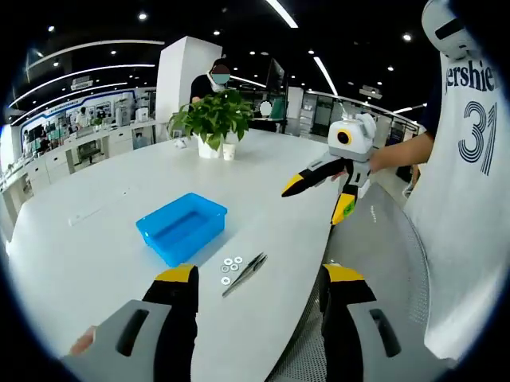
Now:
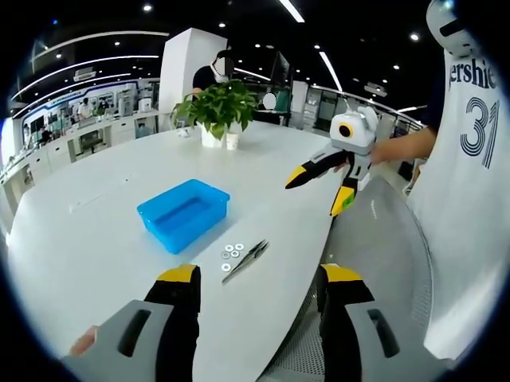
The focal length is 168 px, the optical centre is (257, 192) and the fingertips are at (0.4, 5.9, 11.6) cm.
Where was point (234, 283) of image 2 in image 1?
[234, 296]
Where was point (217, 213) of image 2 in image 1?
[215, 227]
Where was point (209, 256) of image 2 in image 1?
[208, 270]
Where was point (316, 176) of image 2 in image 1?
[314, 184]
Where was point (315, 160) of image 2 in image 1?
[312, 168]
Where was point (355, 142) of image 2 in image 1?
[353, 149]
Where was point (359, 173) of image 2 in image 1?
[359, 179]
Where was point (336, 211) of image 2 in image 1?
[337, 219]
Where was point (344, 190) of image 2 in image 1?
[344, 197]
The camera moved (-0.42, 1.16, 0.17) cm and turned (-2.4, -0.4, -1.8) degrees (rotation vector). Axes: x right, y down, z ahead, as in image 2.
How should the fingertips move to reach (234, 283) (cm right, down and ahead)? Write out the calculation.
In image 1: (234, 296)
Lens distortion: too large to triangulate
Depth by eye ~ 23.4 cm
Right of the camera ~ -3.6 cm
Down from the camera ~ 14.3 cm
Offset = (right, down, depth) - fingertips = (-3.6, 14.3, 23.4) - (0.4, 5.9, 11.6) = (-4.0, 8.4, 11.8) cm
Is that point where the fingertips would close? no
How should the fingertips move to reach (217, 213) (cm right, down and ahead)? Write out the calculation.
In image 1: (215, 227)
Lens distortion: small
Corrected for the turn = (215, 227) rotated by (2.4, 0.4, 1.8) degrees = (216, 218)
Disparity in y = 218 - 213 = 5 px, too small to triangulate
Depth by eye ~ 33.9 cm
Right of the camera ~ -8.1 cm
Down from the camera ~ 4.4 cm
Offset = (right, down, depth) - fingertips = (-8.1, 4.4, 33.9) - (0.4, 5.9, 11.6) = (-8.5, -1.5, 22.3) cm
Is that point where the fingertips would close? no
